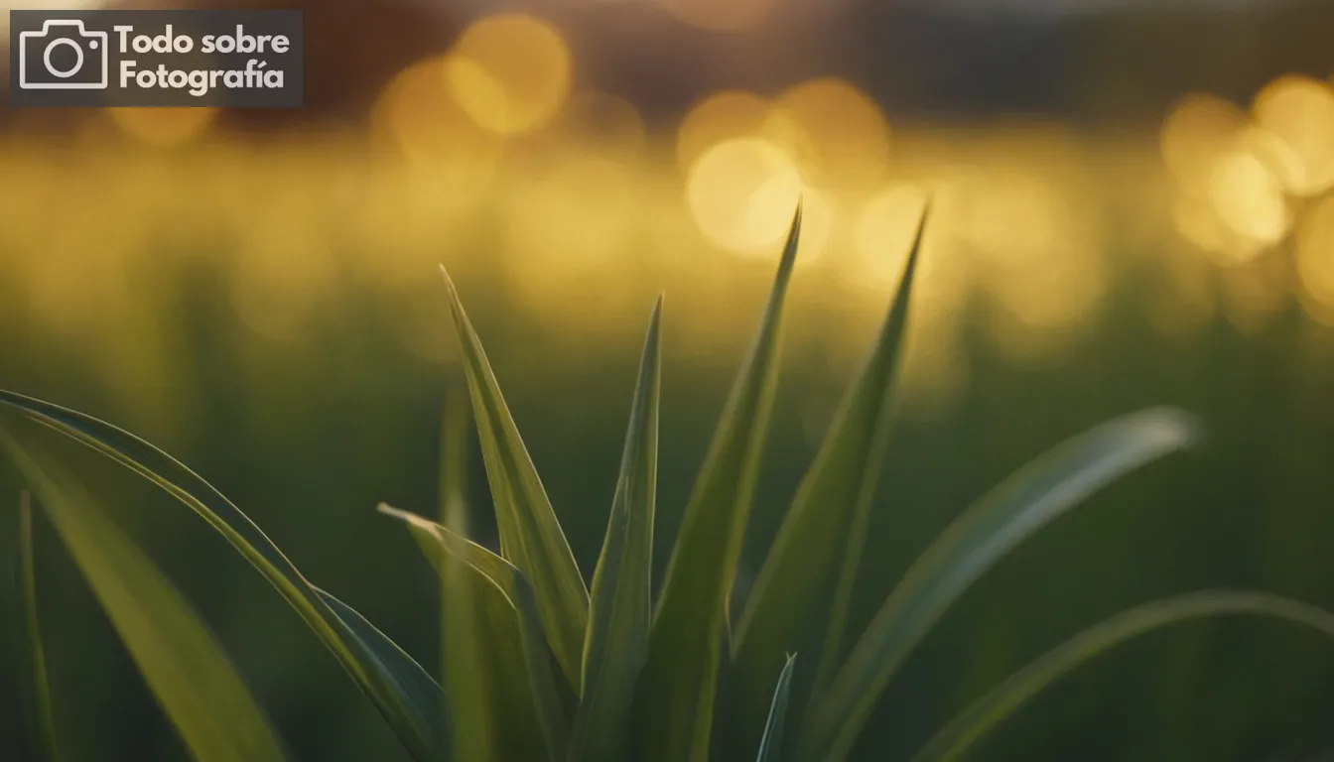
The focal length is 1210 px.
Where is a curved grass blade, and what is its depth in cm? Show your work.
Location: (821, 534)
Endpoints: (744, 746), (925, 213)
Size in the image = sqrt((925 - 744)^2 + (746 - 213)^2) = 563 px
True size: about 14.0 cm
Depth = focal length * true size / size in the image = 1210 * 14.0 / 563 = 30.1 cm
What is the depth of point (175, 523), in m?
0.42
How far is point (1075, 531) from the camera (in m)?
0.42
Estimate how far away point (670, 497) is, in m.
0.43
